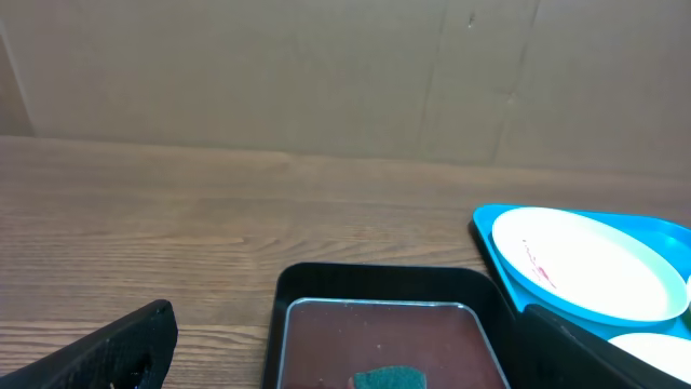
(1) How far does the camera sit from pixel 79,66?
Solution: 21.5 inches
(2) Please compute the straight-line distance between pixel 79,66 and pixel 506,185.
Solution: 28.0 inches
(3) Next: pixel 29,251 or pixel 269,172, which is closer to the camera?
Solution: pixel 29,251
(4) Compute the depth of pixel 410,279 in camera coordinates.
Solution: 12.4 inches
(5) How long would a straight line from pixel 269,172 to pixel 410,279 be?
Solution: 12.2 inches
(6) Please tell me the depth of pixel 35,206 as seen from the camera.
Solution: 16.1 inches
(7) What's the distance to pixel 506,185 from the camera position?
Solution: 22.8 inches
